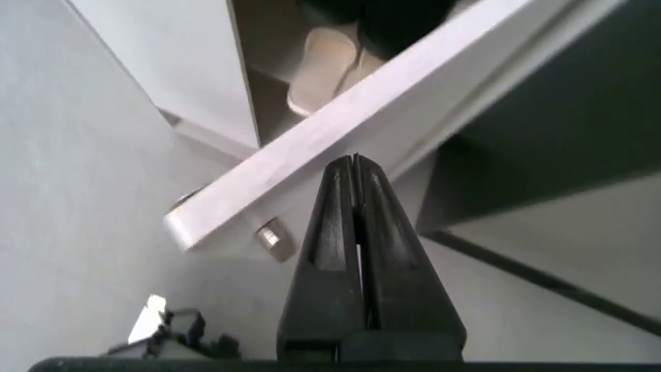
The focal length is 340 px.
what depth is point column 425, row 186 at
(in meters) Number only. 0.989
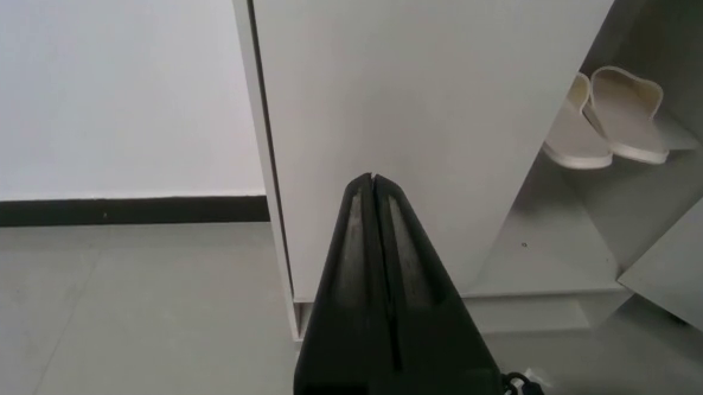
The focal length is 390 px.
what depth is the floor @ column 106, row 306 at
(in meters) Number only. 0.639
